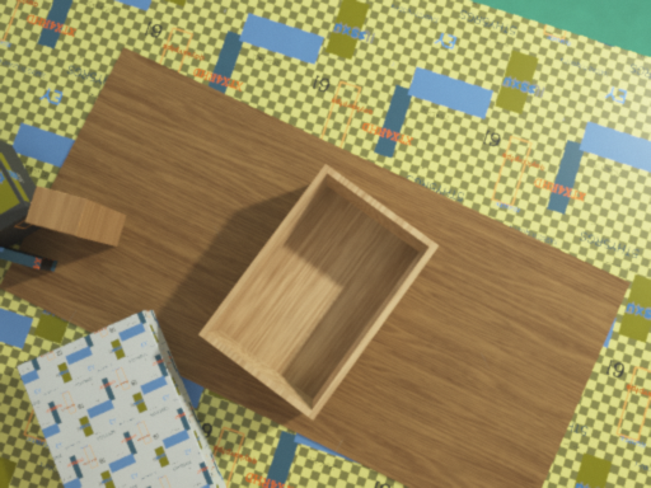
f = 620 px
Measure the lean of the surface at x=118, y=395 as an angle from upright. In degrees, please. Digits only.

90

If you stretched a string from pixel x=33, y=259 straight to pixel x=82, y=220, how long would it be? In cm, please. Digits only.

11

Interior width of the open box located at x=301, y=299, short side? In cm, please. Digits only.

12

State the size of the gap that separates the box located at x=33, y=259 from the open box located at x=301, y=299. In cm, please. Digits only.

18

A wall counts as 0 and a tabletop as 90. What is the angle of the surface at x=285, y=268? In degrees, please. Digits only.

90

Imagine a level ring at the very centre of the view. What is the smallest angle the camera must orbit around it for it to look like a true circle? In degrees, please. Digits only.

5

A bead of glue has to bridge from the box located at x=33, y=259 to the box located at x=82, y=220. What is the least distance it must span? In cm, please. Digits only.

3

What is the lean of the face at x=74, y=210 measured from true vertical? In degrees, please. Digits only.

90

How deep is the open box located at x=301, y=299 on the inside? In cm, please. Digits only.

7

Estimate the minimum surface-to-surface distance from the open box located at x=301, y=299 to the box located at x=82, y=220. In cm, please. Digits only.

14

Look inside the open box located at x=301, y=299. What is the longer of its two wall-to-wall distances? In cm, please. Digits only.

19

